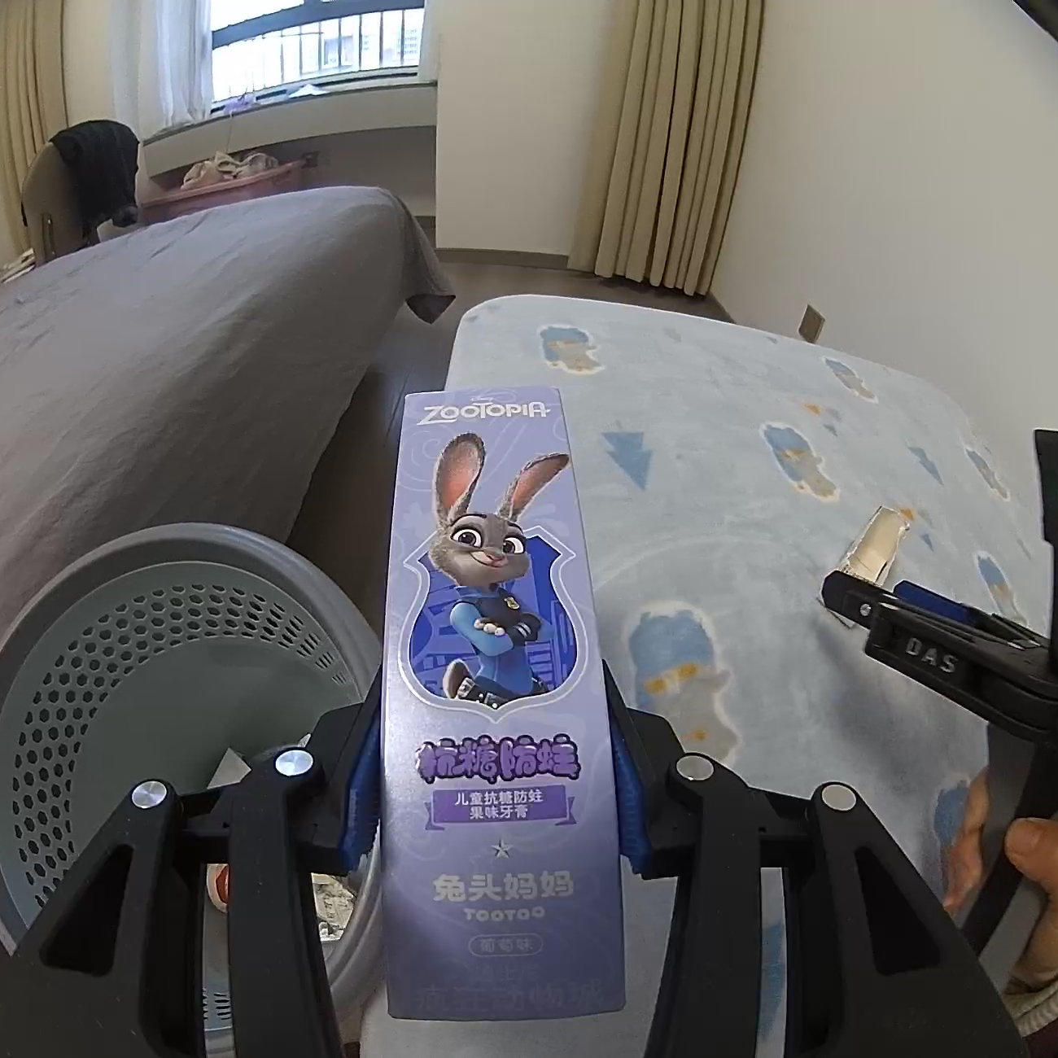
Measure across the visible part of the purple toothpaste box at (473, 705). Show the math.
True size ≈ 4.2 cm
Endpoints: (382, 710), (604, 700)
Apparent size = √((604 - 382)² + (710 - 700)²) = 222 px
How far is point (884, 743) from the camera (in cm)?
18.9
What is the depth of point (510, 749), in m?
0.086
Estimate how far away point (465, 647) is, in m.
0.096
